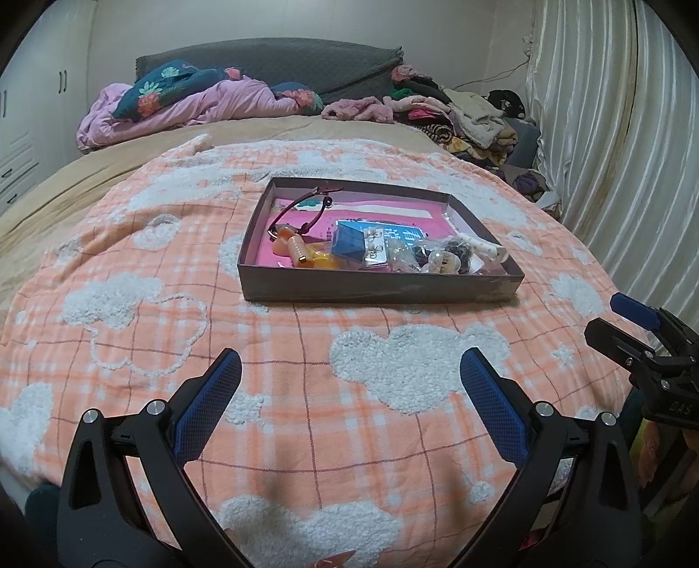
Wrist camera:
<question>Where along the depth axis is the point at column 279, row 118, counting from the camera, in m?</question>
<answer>around 1.199 meters</answer>
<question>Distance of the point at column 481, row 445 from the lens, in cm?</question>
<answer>around 15.8 centimeters</answer>
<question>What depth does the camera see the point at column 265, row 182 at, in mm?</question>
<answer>around 445 millimeters</answer>
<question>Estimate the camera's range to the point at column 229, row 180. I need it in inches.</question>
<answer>around 17.3 inches</answer>
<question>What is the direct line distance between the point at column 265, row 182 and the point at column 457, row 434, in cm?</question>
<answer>around 46.2 centimeters</answer>
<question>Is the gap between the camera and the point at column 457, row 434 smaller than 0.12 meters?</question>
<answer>no</answer>
